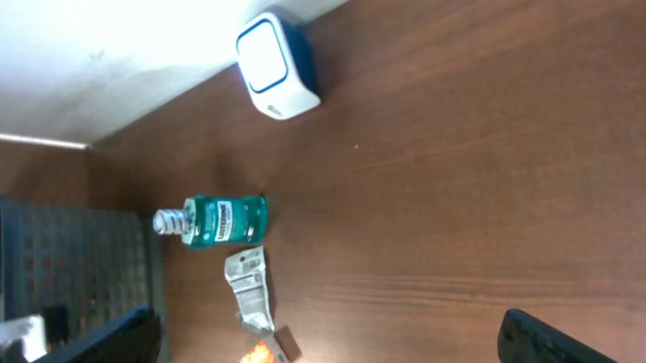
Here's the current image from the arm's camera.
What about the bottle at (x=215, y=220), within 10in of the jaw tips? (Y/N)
N

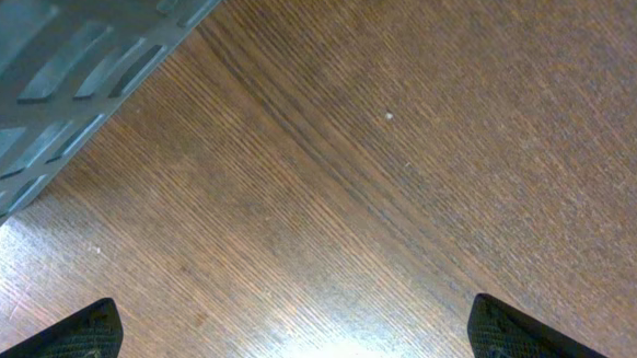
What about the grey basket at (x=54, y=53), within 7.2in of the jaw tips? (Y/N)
Y

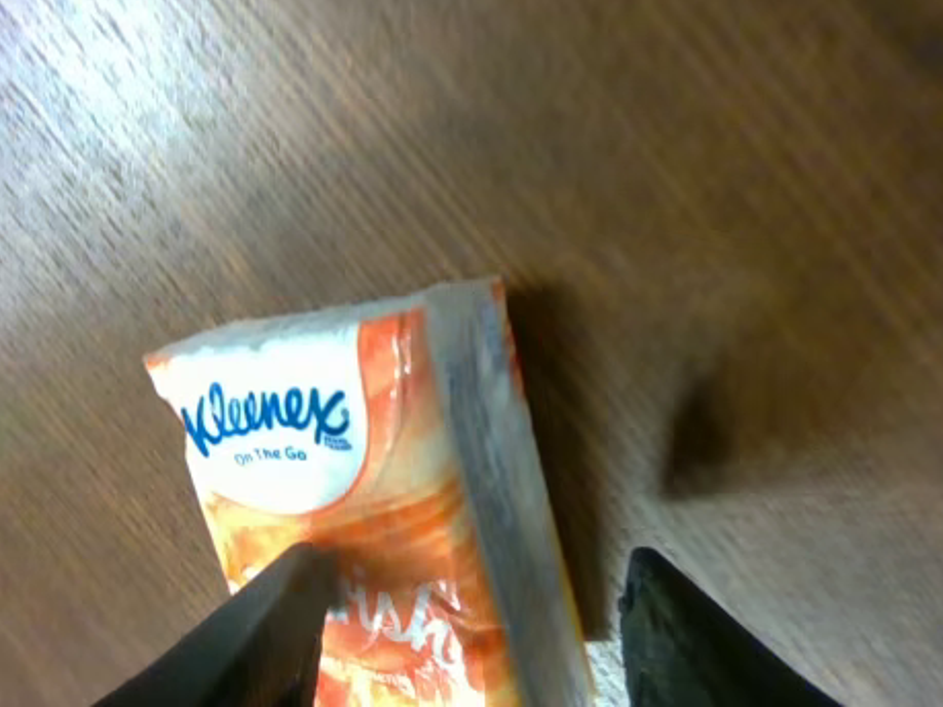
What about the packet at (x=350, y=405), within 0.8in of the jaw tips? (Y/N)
N

